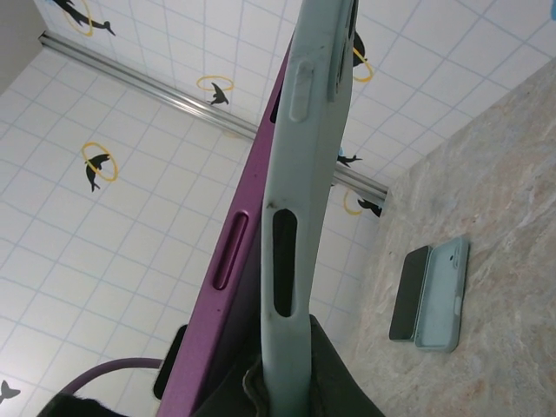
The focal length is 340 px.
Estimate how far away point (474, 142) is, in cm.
54.2
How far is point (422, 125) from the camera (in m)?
0.661
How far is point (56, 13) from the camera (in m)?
0.777
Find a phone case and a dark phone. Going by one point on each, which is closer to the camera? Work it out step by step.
Phone case: at (439, 321), depth ≈ 43.0 cm
Dark phone: at (404, 317), depth ≈ 50.0 cm
Depths: 43.0 < 50.0
Closer: phone case
